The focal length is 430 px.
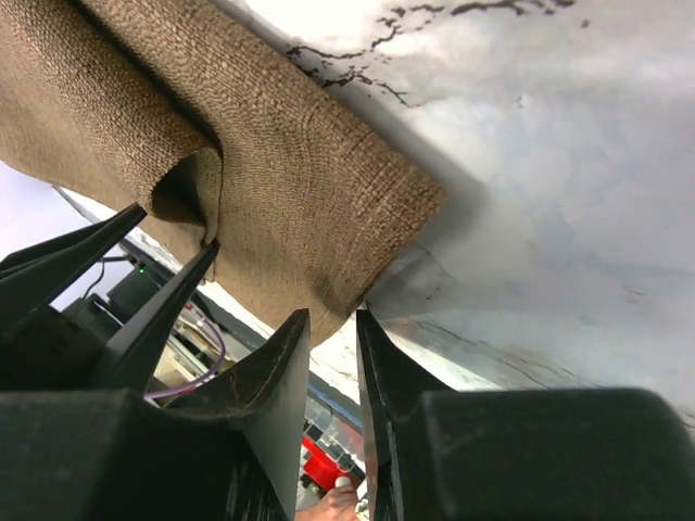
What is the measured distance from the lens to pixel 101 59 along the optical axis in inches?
3.81

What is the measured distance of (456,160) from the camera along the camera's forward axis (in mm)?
66

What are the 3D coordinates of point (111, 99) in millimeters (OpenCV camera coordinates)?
(-55, -38, 97)

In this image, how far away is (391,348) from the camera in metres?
0.10

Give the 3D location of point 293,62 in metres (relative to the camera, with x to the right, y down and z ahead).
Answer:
(-0.010, -0.035, 0.073)

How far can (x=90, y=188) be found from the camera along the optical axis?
254 mm

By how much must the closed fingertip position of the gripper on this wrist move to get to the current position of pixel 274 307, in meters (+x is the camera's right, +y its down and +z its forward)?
(-0.034, 0.004, 0.078)

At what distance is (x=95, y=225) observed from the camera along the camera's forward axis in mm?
202

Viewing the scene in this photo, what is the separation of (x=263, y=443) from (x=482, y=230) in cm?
5.3

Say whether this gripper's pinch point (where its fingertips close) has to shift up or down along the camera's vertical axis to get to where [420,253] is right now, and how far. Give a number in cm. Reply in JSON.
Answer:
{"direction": "up", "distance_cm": 2.2}

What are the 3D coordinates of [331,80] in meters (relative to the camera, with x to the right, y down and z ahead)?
(-0.003, -0.030, 0.070)

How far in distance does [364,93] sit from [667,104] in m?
0.04

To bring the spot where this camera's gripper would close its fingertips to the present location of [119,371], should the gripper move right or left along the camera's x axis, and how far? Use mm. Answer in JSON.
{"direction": "left", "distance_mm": 86}

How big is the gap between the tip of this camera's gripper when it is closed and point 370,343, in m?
0.04

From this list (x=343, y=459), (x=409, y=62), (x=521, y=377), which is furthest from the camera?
(x=343, y=459)

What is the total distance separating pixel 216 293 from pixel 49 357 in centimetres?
18.4

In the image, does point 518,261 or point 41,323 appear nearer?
point 518,261

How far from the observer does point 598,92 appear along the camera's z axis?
45 millimetres

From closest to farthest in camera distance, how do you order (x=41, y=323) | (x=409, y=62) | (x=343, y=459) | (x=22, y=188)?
(x=409, y=62) < (x=41, y=323) < (x=22, y=188) < (x=343, y=459)

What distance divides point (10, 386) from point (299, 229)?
138mm

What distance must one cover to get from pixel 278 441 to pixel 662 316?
72 millimetres

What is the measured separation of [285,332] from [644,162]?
9.4cm

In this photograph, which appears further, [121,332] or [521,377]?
[121,332]

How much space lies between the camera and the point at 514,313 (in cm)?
8.8

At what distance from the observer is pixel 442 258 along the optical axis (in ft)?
0.29

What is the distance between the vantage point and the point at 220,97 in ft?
0.26
